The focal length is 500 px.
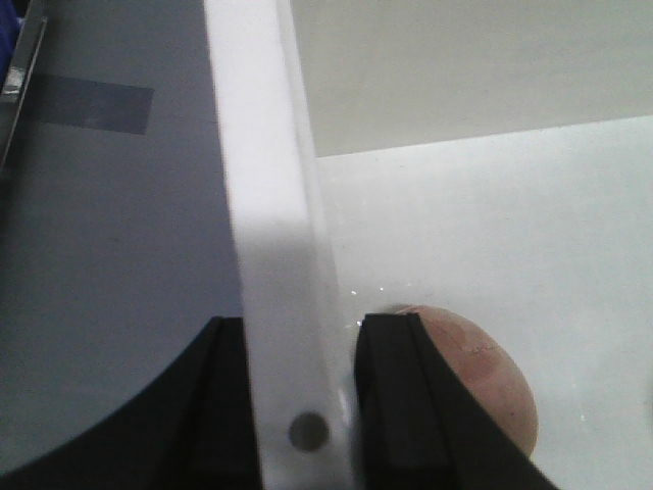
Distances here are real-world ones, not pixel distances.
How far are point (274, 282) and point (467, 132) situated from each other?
0.291 meters

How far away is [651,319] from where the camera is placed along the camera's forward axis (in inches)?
12.64

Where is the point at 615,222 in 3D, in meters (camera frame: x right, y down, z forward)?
(0.201, 0.000, 0.339)

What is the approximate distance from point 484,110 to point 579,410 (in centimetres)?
19.0

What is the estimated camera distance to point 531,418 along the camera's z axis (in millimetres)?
246

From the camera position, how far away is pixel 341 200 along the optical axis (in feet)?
1.089

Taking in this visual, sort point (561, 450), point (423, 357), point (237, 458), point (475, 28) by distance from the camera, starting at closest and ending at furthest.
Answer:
1. point (237, 458)
2. point (423, 357)
3. point (475, 28)
4. point (561, 450)

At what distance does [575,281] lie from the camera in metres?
0.325

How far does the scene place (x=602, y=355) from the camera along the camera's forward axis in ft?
1.027

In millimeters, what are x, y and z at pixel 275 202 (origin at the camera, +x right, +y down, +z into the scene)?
(-7, -3, 85)

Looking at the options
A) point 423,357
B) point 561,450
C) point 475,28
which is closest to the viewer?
point 423,357

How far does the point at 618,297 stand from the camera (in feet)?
1.064

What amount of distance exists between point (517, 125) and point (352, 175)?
11.7cm

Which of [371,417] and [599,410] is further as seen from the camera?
[599,410]

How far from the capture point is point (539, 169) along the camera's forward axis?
347 mm

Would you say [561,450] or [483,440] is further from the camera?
[561,450]

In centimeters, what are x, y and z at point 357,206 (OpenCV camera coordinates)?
(2.8, -1.0, 33.0)

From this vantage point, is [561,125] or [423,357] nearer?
[423,357]

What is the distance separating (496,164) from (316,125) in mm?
133

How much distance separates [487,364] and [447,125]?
0.155m

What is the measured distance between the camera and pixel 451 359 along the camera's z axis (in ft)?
0.783

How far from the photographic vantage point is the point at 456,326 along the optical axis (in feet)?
0.840

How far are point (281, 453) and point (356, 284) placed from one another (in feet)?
0.797
